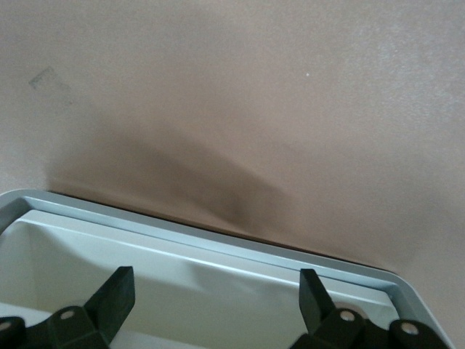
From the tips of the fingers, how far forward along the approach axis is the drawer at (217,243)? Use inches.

Only counting the approach direction, the drawer at (217,243) is forward of the fingertip plane by 0.8 inches.

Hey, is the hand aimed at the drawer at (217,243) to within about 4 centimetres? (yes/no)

Yes.

